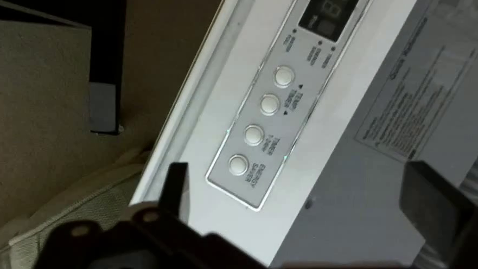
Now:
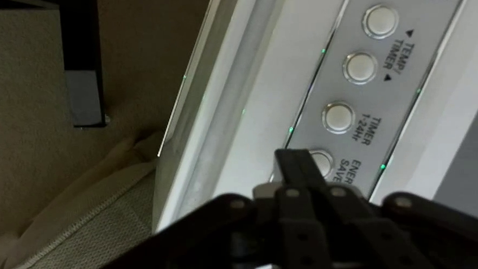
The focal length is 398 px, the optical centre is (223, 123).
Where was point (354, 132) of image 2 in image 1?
[262, 146]
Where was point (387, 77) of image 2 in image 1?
[285, 112]
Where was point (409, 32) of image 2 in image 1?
[300, 86]
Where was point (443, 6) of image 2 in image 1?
[321, 72]
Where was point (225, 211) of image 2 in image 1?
on the gripper
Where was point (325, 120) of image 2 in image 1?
[245, 136]
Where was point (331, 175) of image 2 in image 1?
[245, 173]
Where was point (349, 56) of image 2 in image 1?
[263, 96]
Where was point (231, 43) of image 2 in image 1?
[194, 79]
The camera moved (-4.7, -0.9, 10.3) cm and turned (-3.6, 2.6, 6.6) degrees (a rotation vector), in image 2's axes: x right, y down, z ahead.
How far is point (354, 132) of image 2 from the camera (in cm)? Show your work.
Match in image 1: (262, 146)
Lens distortion: small
With the camera's turn undone = (262, 146) rotated by (3.6, -2.6, -6.6) degrees = (245, 117)
Disparity in x = 245 - 354 = -109 px
Pixels from centre = 245 - 223 = 22 px
Depth = (focal length * move right - pixels from centre * move ahead) / disparity = (398 * (-4.7) - 22 * 10.3) / (-109) = (-1870.6 - 226.6) / (-109) = -2097.2 / (-109) = 19.2 cm
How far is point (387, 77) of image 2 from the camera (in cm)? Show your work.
Match in image 1: (285, 112)
Lens distortion: small
With the camera's turn undone = (285, 112) rotated by (3.6, -2.6, -6.6) degrees = (264, 81)
Disparity in x = 264 - 387 = -123 px
Pixels from centre = 264 - 223 = 41 px
Depth = (focal length * move right - pixels from centre * move ahead) / disparity = (398 * (-4.7) - 41 * 10.3) / (-123) = (-1870.6 - 422.3) / (-123) = -2292.9 / (-123) = 18.6 cm
